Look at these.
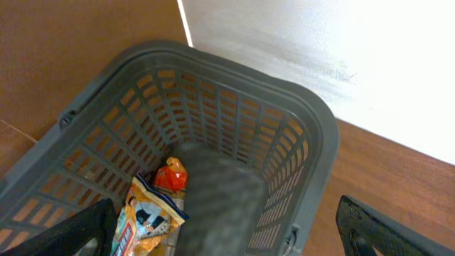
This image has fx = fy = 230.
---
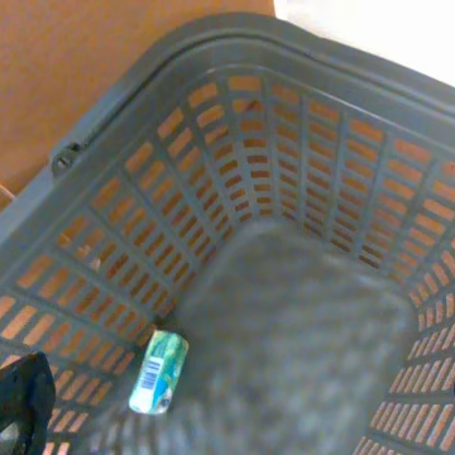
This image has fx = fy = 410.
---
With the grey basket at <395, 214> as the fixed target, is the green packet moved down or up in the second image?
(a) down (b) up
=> b
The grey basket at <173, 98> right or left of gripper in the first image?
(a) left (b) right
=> a
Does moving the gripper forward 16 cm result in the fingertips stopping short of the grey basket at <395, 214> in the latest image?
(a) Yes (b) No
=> a
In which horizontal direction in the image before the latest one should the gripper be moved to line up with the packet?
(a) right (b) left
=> b
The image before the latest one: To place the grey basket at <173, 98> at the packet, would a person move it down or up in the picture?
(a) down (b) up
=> a
